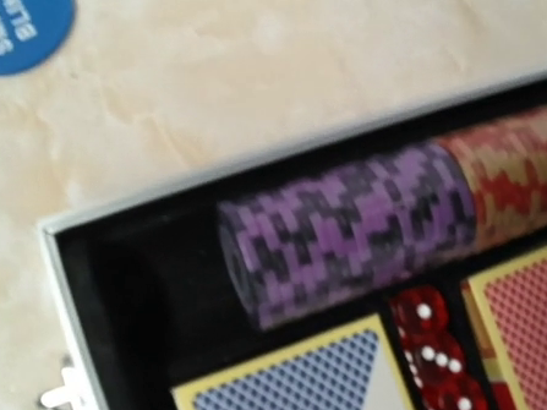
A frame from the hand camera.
Depth estimate for the surface at (x=141, y=184), please. Tell me briefly. Maybe 208 millimetres.
In this image, is the surface at (x=317, y=75) over 100 millimetres away from the camera? yes
Next: depth of the surface at (x=33, y=192) minus depth of the surface at (x=125, y=206). Tell me briefly. Approximately 29 millimetres.
Which one is less deep in the scene, the surface at (x=114, y=9) or the surface at (x=223, y=371)? Tell me briefly. The surface at (x=223, y=371), by the look of it.
the depth at the surface at (x=148, y=0)? Tell me briefly. 225 millimetres from the camera.
